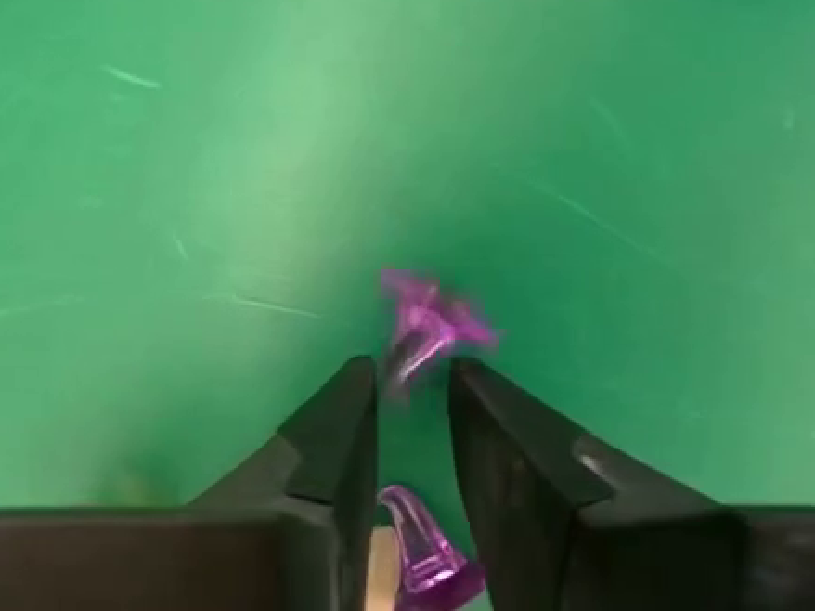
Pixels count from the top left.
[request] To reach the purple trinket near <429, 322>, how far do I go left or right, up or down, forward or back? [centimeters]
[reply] right 0.3; up 1.3; back 0.1
